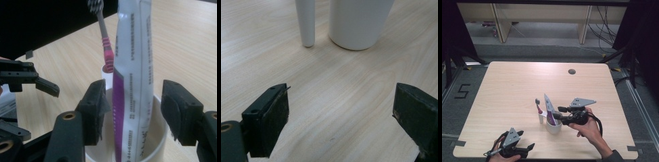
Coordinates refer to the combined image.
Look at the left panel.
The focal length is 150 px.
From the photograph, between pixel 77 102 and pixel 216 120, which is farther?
pixel 77 102

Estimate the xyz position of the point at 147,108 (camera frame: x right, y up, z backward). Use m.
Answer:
(0.034, -0.024, -0.126)

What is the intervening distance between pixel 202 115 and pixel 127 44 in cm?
6.6

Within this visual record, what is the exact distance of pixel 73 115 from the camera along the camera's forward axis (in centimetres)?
7.0

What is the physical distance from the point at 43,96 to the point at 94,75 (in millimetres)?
112

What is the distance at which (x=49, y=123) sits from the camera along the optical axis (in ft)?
0.84

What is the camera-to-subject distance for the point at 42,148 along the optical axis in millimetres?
67

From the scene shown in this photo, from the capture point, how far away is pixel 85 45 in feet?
1.34

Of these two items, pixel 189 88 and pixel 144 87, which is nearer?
pixel 144 87

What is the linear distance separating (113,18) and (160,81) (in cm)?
31.8

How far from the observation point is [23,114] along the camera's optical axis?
0.942ft

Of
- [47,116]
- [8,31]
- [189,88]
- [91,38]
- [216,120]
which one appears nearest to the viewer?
[216,120]

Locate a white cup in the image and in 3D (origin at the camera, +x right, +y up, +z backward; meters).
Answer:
(161, 143), at (0.032, -0.037, -0.085)

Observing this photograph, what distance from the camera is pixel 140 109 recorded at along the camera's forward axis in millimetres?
127

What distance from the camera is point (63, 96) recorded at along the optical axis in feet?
0.96

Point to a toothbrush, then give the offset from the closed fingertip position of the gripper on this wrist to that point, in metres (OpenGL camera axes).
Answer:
(104, 40), offset (-0.021, 0.049, -0.038)

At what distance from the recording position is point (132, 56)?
10.9 cm

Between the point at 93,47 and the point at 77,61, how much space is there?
2.31 inches

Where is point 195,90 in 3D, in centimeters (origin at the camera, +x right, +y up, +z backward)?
(14.0, -1.5, -22.7)
